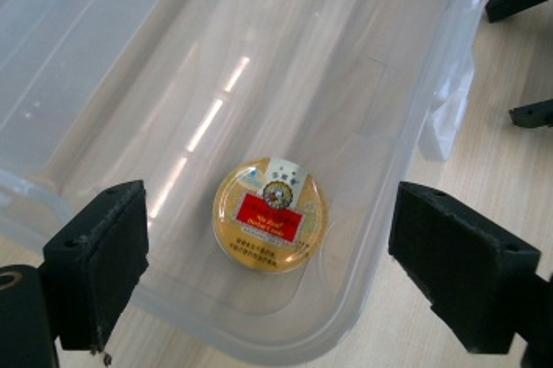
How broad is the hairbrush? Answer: I can't tell, because I don't see any hairbrush.
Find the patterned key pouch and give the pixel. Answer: I can't see the patterned key pouch here.
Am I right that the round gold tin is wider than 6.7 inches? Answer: no
